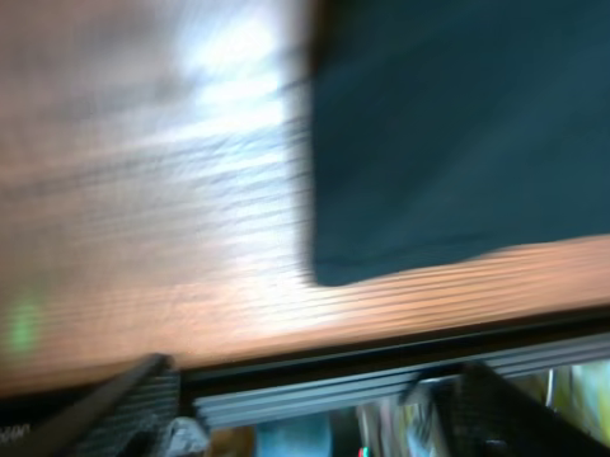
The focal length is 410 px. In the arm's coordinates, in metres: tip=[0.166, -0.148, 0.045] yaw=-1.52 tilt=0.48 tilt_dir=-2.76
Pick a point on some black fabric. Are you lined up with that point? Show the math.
Black fabric: at (519, 116)
Spot straight below the gripper: (288, 196)
Gap right in the picture ≈ 0.067 m
Gap up in the picture ≈ 0.024 m
Picture right, in the arm's axes = (cos(yaw), sin(yaw)) = (cos(-1.52), sin(-1.52)) = (0.051, -0.999)
Picture up, in the arm's axes = (-sin(yaw), cos(yaw)) = (0.999, 0.051)
Move = gap right · picture right + gap up · picture up = 0.067 · (0.051, -0.999) + 0.024 · (0.999, 0.051) = (0.027, -0.066) m
New position = tip + move = (0.166, -0.148) + (0.027, -0.066) = (0.193, -0.214) m
Length of the move = √(0.027² + (-0.066)²) = 0.071 m
Lined up (within 0.02 m)? 0.071 ≥ 0.02, so no
